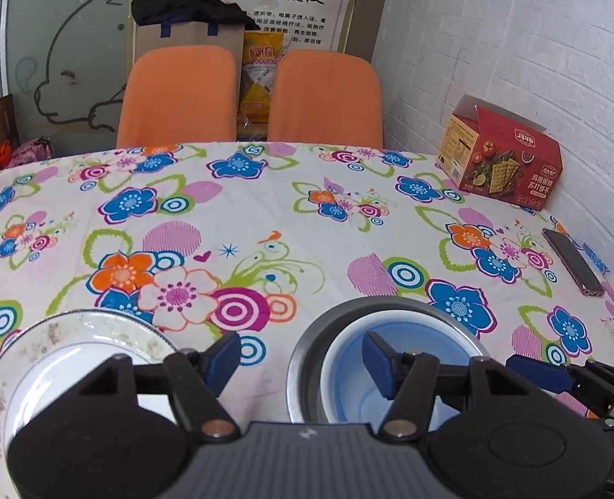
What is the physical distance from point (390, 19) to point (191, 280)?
1371 mm

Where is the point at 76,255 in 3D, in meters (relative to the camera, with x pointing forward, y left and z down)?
(0.262, 0.243, 0.003)

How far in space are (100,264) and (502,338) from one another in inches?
16.06

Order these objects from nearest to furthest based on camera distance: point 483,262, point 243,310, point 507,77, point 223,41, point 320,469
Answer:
point 320,469 < point 243,310 < point 483,262 < point 507,77 < point 223,41

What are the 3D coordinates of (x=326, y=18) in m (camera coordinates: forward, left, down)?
(1.090, -0.080, -1.025)

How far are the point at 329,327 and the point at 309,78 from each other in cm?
88.7

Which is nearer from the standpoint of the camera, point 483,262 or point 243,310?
point 243,310

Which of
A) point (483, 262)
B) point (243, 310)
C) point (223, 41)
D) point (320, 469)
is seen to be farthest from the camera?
point (223, 41)

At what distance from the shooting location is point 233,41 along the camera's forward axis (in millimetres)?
953

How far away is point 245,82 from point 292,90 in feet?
1.208

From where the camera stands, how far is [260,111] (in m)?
1.183

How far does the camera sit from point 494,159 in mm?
457

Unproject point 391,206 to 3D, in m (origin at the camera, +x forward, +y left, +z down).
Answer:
(0.413, -0.115, -0.060)

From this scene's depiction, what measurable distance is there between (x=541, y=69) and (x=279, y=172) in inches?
25.32

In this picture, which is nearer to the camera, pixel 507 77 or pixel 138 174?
pixel 138 174

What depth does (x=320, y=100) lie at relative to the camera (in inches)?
35.25

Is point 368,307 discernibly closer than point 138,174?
Yes

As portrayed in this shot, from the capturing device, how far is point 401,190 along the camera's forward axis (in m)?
0.459

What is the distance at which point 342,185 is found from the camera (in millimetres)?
438

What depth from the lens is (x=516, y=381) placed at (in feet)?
0.225

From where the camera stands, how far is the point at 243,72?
108.9 cm

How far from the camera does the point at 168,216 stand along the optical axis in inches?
12.95

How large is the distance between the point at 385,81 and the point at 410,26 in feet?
0.943
